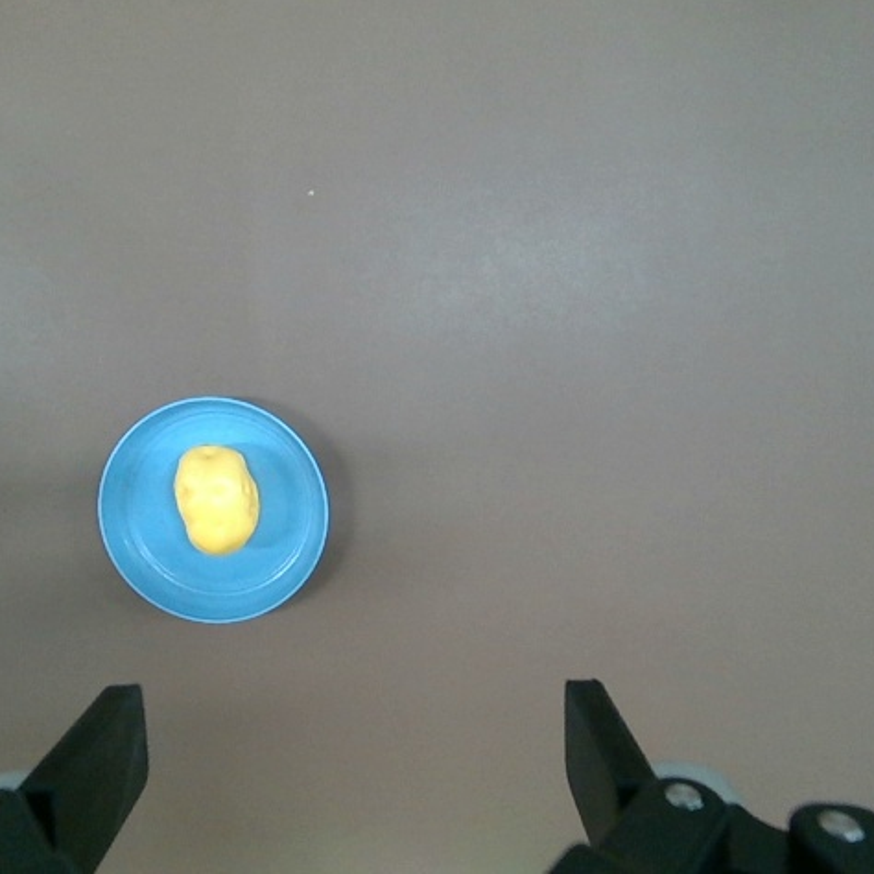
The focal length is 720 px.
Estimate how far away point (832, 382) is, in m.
0.614
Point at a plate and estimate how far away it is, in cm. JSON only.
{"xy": [279, 554], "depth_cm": 62.4}
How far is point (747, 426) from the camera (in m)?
0.620
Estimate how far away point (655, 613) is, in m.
0.641
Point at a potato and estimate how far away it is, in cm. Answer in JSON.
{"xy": [216, 502], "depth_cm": 58.2}
